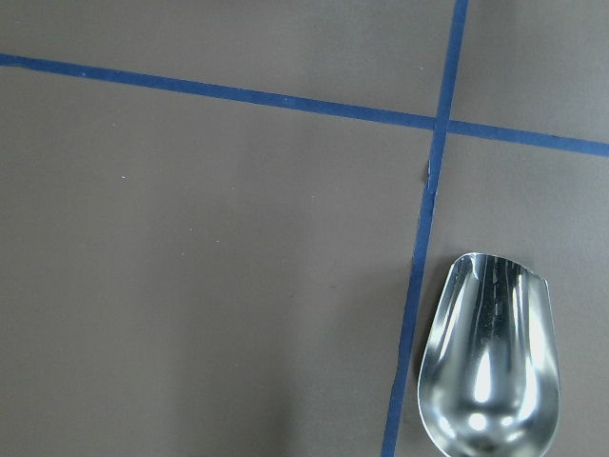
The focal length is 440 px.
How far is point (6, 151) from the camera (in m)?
0.354
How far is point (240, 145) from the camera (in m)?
0.346
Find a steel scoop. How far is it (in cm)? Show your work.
Pixel: (489, 386)
Edge pixels: (424, 355), (556, 355)
Size in pixels = 556 - 424 = 132 px
Real size ≈ 9.3 cm
Distance = focal length * real size / size in pixels = 440 * 9.3 / 132 = 31.0 cm
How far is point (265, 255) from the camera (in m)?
0.345
